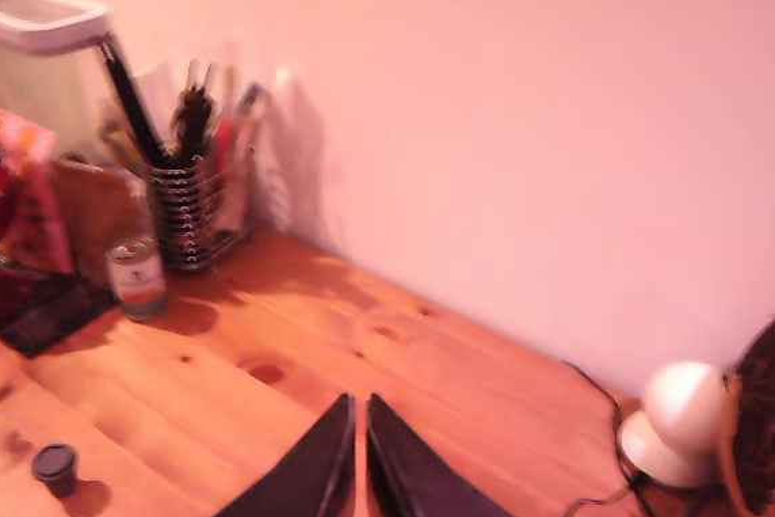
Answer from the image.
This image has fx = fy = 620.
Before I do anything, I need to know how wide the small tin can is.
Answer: 57 millimetres.
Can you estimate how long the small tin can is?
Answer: 91 millimetres.
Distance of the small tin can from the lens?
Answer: 667 millimetres.
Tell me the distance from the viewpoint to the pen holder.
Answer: 723 millimetres.
